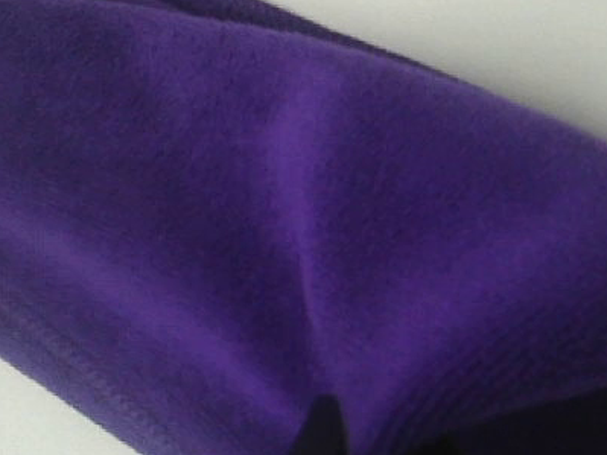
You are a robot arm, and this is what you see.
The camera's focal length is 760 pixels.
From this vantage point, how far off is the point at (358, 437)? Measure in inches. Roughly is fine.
4 inches

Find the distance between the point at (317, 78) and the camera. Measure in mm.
149 millimeters

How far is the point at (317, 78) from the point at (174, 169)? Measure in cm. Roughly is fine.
4 centimeters

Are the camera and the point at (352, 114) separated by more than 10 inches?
no

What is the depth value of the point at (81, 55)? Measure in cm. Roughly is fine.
18 centimeters

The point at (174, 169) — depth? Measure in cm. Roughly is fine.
17 centimeters

